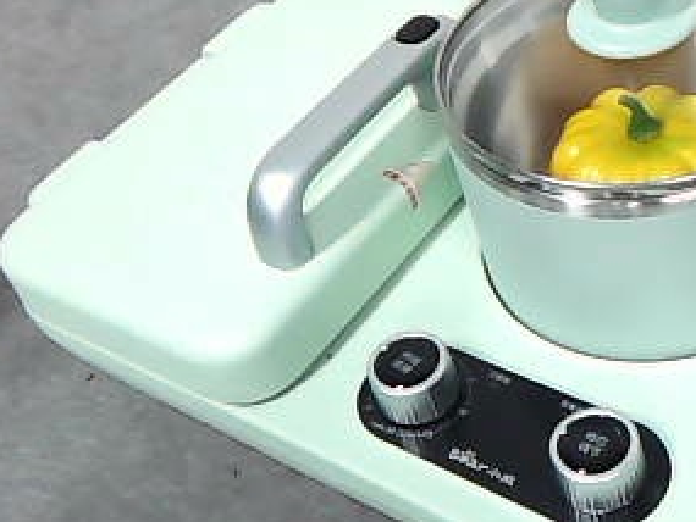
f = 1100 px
As the crow flies, the surface at (453, 408) to the lid at pixel (631, 1) is 16.8 cm.
The range from the camera to the pumpkin at pixel (645, 132) is 43.3 cm.
Of the surface at (426, 245) and the surface at (616, 157), the lower depth value goes to the surface at (616, 157).
From the viewpoint of this photo, the surface at (50, 3) is 87.2 cm away.
The range from the camera to the steamer at pixel (680, 257) is 37.9 cm.
